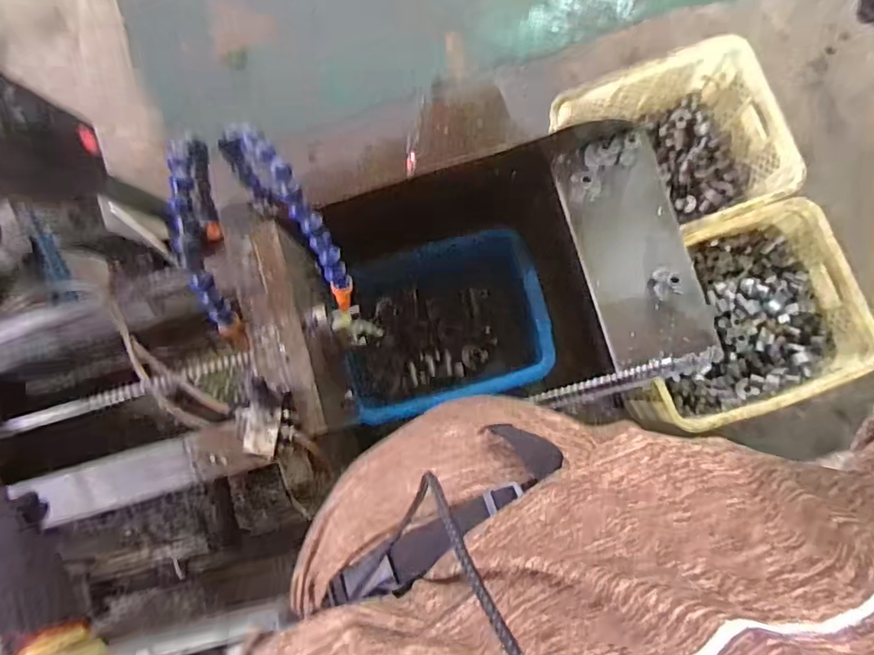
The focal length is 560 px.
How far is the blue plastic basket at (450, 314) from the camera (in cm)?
93.2
